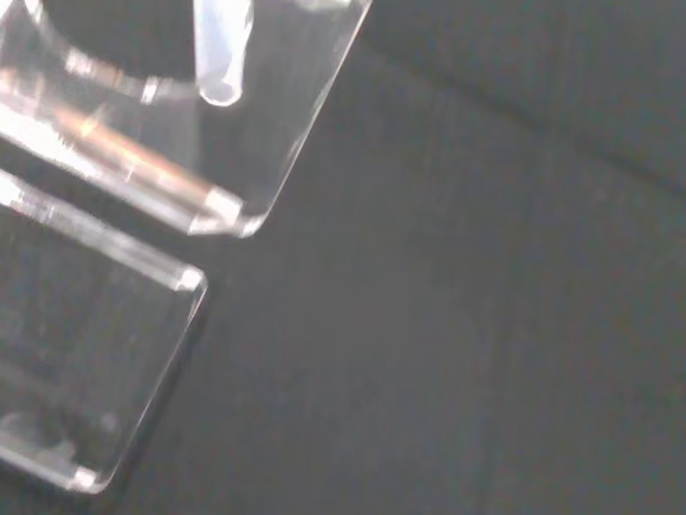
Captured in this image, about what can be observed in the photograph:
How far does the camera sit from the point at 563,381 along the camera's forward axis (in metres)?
0.427

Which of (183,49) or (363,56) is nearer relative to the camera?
(183,49)

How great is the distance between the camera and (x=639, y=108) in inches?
21.77

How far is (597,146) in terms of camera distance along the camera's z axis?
520mm

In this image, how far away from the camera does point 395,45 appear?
0.491 meters

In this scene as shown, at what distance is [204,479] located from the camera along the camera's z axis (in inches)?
13.14

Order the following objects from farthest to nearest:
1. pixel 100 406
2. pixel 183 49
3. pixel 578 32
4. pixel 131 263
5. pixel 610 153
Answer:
pixel 578 32 > pixel 610 153 > pixel 183 49 > pixel 131 263 > pixel 100 406

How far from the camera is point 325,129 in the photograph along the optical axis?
1.447ft

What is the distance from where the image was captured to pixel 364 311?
15.71 inches

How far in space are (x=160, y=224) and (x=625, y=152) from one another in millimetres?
300

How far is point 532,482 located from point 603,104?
260 mm

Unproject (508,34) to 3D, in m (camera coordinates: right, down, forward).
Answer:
(0.104, -0.141, 0.536)

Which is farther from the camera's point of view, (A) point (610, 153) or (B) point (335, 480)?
(A) point (610, 153)

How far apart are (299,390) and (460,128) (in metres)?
0.193

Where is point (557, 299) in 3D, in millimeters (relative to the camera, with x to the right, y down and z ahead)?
(113, 22, 450)

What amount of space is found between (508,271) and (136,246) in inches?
7.62

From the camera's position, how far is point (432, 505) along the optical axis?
36.7 centimetres

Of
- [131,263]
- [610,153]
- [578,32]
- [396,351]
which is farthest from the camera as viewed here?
[578,32]

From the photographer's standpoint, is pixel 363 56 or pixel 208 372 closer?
pixel 208 372

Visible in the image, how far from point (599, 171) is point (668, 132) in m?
0.077

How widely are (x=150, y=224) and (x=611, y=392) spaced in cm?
24.4

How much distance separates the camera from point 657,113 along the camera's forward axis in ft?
1.830

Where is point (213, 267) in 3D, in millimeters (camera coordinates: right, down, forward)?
(-58, 4, 378)
